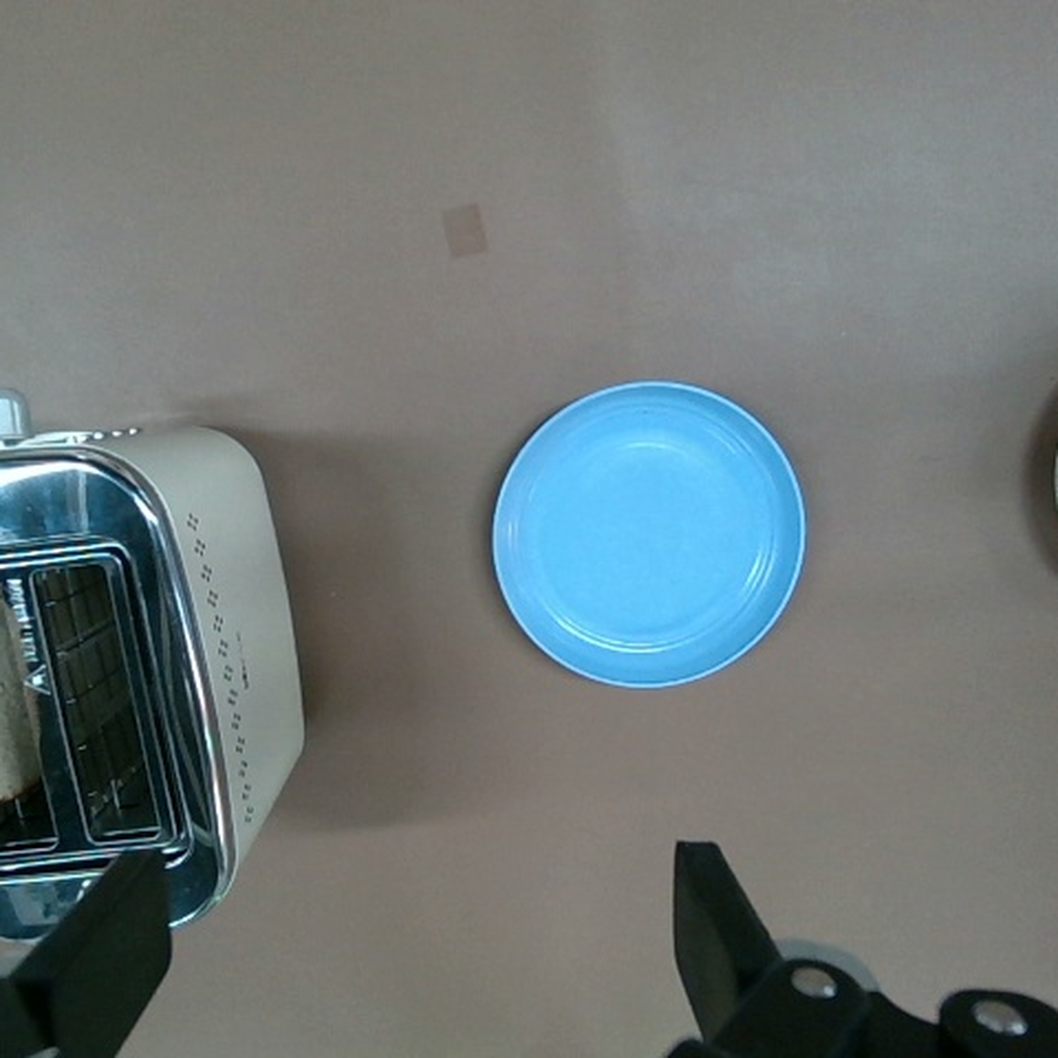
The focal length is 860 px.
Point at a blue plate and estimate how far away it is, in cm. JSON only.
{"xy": [646, 519], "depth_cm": 55.8}
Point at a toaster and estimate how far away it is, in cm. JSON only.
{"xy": [128, 545], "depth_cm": 38.7}
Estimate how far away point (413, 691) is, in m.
0.591
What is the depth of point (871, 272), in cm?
53.5
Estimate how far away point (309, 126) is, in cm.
52.4
